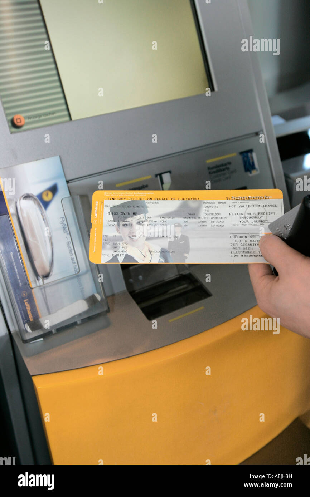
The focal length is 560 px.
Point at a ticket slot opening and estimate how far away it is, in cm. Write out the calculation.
Location: (163, 290)
Endpoints: (126, 285), (211, 294)
Size in pixels = sqrt((211 - 126)**2 + (294 - 285)**2) = 85 px
Actual size ~ 10.9 cm
Distance from the camera = focal length * actual size / size in pixels = 560 * 10.9 / 85 = 71.8 cm
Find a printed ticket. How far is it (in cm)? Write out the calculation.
Location: (182, 226)
Endpoints: (90, 232), (283, 212)
Size in pixels = sqrt((283 - 90)**2 + (232 - 212)**2) = 194 px
Actual size ~ 20.3 cm
Distance from the camera = focal length * actual size / size in pixels = 560 * 20.3 / 194 = 58.6 cm
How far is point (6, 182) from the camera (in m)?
0.618
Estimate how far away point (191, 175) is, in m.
0.719
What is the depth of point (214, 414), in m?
0.636
